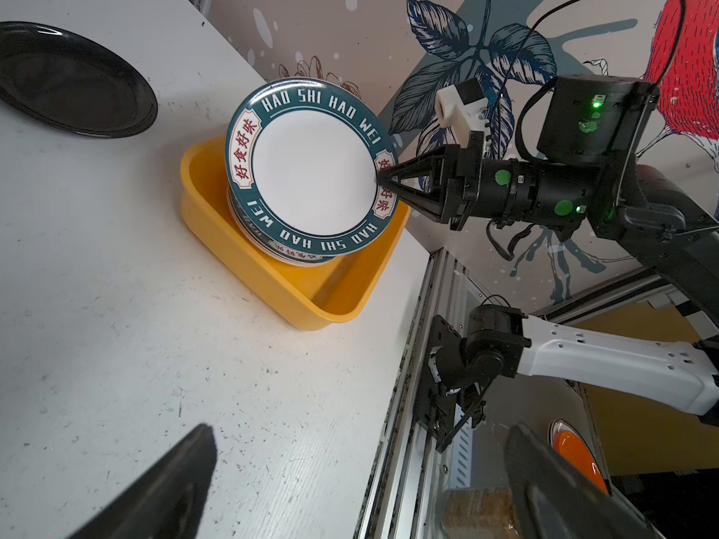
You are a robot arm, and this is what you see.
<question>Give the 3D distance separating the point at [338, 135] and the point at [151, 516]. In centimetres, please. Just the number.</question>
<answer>32.8</answer>
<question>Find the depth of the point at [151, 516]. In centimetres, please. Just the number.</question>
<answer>6.9</answer>
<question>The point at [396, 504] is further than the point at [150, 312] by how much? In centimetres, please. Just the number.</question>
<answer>6.8</answer>
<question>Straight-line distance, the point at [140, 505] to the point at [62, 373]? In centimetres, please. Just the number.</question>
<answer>24.6</answer>
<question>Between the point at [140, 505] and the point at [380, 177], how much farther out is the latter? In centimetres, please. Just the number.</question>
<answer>26.9</answer>
